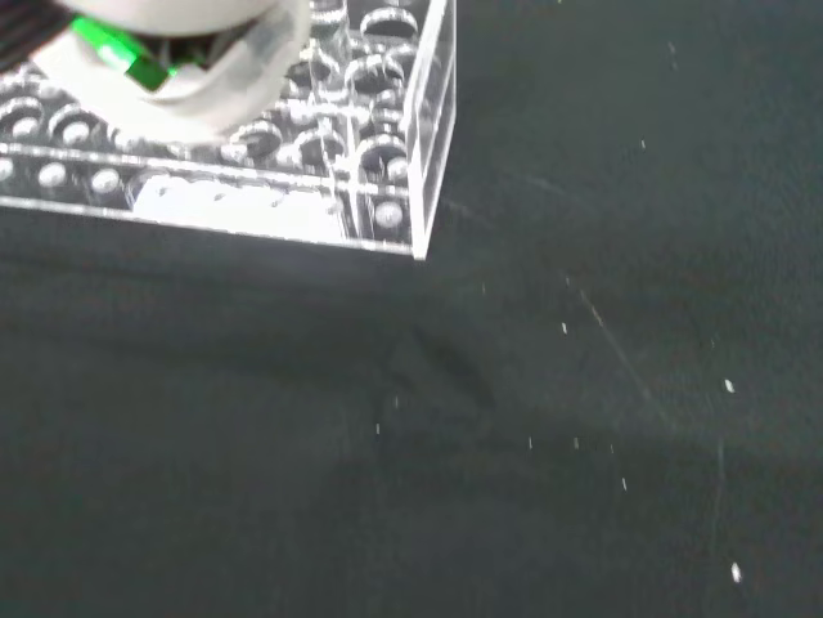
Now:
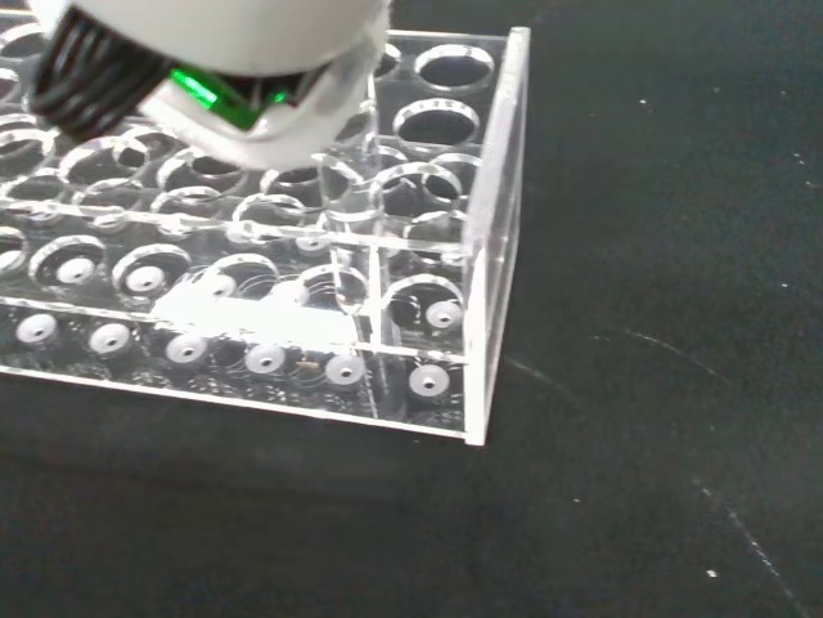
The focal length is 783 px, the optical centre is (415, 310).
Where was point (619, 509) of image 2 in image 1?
[511, 293]
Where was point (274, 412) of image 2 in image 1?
[280, 240]
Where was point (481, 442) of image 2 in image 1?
[424, 257]
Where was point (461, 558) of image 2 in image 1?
[408, 324]
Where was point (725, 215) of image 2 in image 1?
[610, 91]
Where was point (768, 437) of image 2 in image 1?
[614, 247]
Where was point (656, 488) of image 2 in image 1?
[537, 280]
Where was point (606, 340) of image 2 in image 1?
[514, 185]
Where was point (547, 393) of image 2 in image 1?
[470, 222]
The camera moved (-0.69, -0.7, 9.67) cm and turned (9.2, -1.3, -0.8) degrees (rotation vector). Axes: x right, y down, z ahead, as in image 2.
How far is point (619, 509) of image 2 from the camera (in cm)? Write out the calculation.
Same point in image 1: (511, 293)
Lens distortion: small
Corrected for the turn = (511, 293) rotated by (-9.2, 1.3, 0.8) degrees = (529, 421)
Disparity in x = 529 - 619 = -90 px
Pixels from centre = 529 - 415 = 114 px
Depth = (focal length * move right - pixels from centre * move ahead) / disparity = (783 * (-0.69) - 114 * 9.67) / (-90) = (-540.27 - 1102.38) / (-90) = -1642.65 / (-90) = 18.3 cm
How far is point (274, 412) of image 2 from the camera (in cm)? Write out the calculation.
Same point in image 1: (280, 240)
Lens distortion: small
Corrected for the turn = (280, 240) rotated by (-9.2, 1.3, 0.8) degrees = (299, 364)
Disparity in y = 364 - 412 = -48 px
Pixels from centre = 364 - 310 = 54 px
Depth = (focal length * move down - pixels from centre * move ahead) / disparity = (783 * (-0.7) - 54 * 9.67) / (-48) = (-548.1 - 522.18) / (-48) = -1070.28 / (-48) = 22.3 cm
